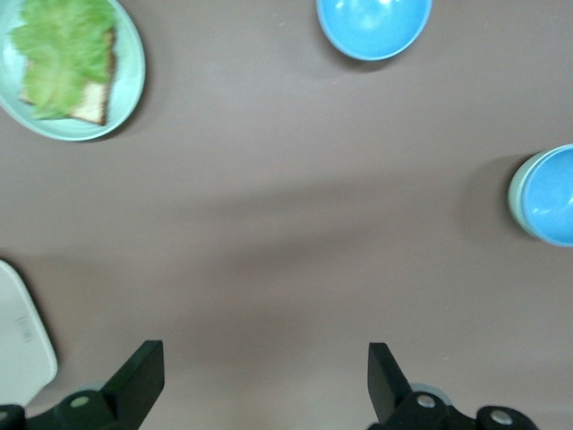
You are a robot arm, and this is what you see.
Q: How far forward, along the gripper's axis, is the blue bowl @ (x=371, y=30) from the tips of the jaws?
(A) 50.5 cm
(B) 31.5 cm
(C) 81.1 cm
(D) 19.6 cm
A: (B)
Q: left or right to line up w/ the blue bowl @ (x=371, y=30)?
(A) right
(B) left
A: (A)
